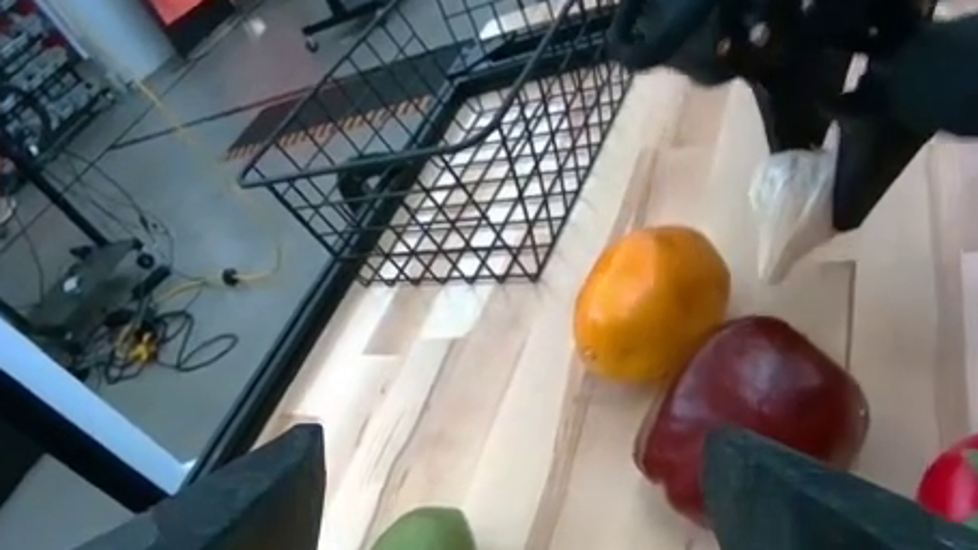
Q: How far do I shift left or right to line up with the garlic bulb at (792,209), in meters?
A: right: 0.137
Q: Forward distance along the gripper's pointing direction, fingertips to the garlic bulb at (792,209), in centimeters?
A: 20.7
